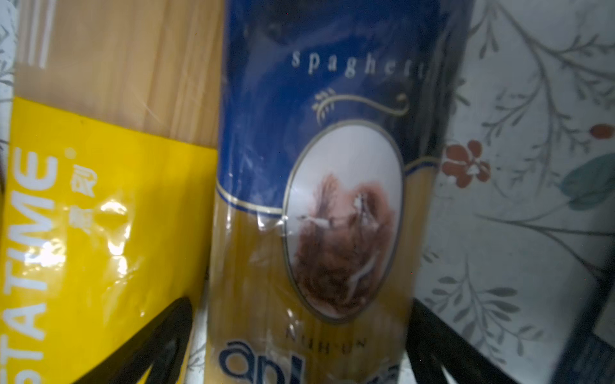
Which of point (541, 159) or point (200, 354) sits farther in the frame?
point (200, 354)

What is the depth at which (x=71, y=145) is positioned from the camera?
2.90 inches

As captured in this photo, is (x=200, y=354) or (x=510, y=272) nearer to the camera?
(x=510, y=272)

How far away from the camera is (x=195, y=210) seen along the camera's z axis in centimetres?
8.6

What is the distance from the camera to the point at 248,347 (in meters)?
0.07

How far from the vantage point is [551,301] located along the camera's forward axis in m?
0.09

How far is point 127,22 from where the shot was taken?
0.07 m

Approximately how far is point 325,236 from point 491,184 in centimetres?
7.8

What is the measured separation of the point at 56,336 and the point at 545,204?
0.20 metres

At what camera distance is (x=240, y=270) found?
0.07 meters

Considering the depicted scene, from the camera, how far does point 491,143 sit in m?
0.09

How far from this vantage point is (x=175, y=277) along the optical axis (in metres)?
0.09

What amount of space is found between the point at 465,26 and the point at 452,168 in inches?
1.99

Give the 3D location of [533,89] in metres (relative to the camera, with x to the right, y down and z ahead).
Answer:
(0.092, -0.036, 0.083)

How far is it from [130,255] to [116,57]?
65 millimetres

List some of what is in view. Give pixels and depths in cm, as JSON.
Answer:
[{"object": "dark-blue ankara bag", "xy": [309, 199], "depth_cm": 6.3}]

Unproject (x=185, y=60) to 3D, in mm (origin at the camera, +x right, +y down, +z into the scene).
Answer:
(-38, -40, 73)

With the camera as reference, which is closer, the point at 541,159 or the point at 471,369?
the point at 471,369
